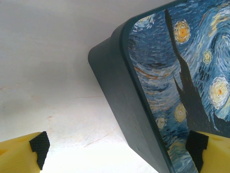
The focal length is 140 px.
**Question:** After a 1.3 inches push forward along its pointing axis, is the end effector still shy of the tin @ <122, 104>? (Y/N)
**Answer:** N

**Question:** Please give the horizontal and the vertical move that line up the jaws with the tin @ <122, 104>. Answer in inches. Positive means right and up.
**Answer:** [+0.1, +0.6]

